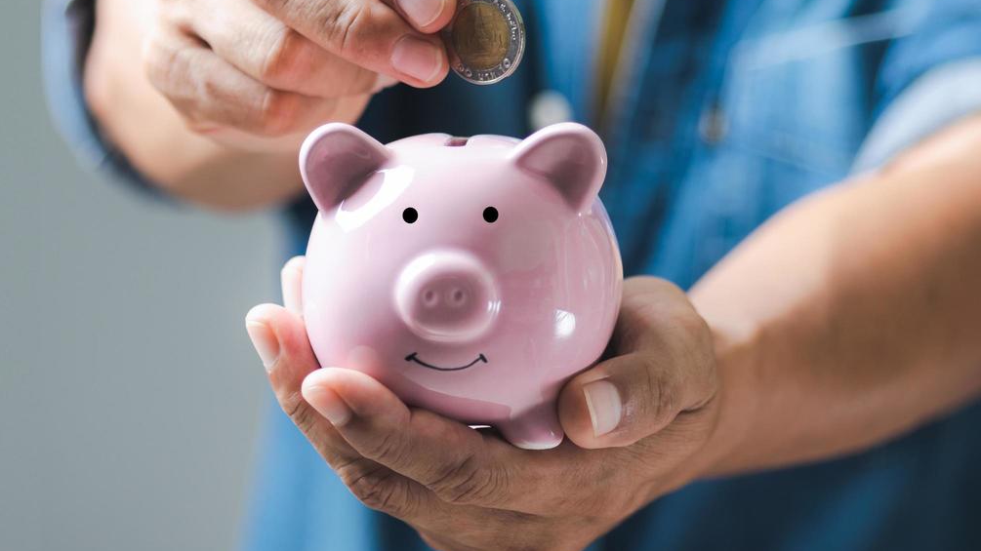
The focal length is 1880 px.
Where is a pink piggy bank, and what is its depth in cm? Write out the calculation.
Location: (461, 269)
Edges: (302, 174), (606, 347)
Apparent size = √((606 - 302)² + (347 - 174)²) = 350 px
True size ≈ 9.5 cm
Distance from the camera = focal length · true size / apparent size = 1880 · 9.5 / 350 = 51.0 cm
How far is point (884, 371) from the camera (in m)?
0.658
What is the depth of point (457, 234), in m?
0.503
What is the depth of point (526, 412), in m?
0.517
